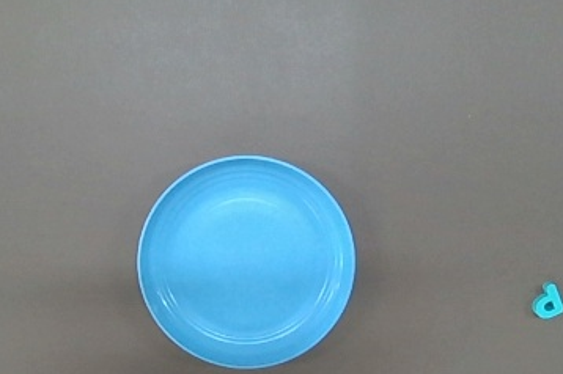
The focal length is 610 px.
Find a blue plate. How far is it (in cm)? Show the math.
Location: (246, 264)
Endpoints: (137, 262), (354, 262)
Apparent size = 354 - 137 = 217 px
Actual size: about 19.6 cm
Depth = focal length * actual size / apparent size = 610 * 19.6 / 217 = 55.1 cm
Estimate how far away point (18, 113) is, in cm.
55.1
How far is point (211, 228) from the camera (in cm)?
56.1
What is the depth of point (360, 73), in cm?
53.9
